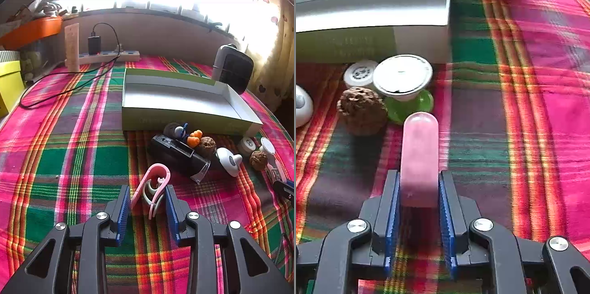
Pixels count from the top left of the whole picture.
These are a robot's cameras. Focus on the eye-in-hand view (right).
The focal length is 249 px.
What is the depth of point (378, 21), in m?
0.24
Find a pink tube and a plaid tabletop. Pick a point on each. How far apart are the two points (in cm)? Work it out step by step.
Pink tube: pixel (420, 150), depth: about 11.3 cm
Plaid tabletop: pixel (559, 104), depth: about 15.5 cm
Offset across the image: about 10.2 cm
Depth offset = 15.5 - 11.3 = 4.2 cm
Total distance = sqrt(offset across the image^2 + depth offset^2) = sqrt(10.2^2 + 4.2^2) = 11.0 cm
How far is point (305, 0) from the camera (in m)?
0.30
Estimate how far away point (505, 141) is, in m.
0.14
